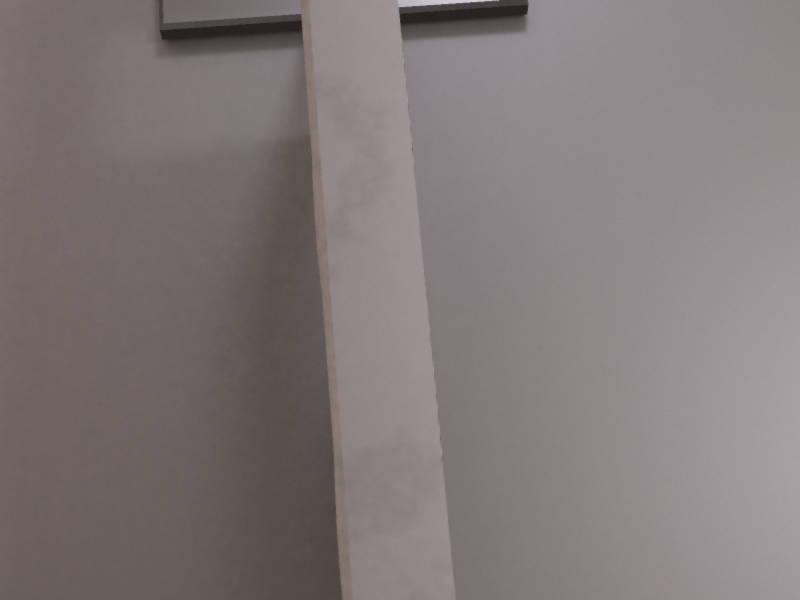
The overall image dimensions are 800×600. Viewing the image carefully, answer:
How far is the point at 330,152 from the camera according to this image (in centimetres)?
51.0

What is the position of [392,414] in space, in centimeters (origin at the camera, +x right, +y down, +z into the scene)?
(-0.2, 3.3, 47.8)

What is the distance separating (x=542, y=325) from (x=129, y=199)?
0.592 feet

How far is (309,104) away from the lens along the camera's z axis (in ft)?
1.894

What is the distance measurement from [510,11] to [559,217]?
0.323 ft

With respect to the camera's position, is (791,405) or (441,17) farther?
(441,17)

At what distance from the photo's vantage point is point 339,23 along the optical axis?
52.7 cm

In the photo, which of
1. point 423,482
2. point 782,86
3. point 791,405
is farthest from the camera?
point 782,86

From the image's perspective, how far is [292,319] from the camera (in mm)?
677

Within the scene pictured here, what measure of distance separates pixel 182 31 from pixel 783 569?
1.103ft

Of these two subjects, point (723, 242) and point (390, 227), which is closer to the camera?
point (390, 227)

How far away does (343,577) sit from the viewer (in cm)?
50.8

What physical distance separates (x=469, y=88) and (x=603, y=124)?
6.0cm

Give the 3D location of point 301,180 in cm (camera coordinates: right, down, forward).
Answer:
(-4.2, -5.0, 70.1)

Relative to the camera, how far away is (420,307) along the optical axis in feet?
1.612

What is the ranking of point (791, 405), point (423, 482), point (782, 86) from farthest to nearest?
point (782, 86) → point (791, 405) → point (423, 482)

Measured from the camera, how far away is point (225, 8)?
2.355ft

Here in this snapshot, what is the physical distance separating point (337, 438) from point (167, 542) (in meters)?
0.165

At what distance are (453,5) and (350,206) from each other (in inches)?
9.51

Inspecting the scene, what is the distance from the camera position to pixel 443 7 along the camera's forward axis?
0.720 metres

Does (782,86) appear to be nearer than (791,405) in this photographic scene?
No

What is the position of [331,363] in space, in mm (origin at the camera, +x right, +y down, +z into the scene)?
(-21, 20, 520)

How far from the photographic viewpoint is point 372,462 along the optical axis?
473 millimetres
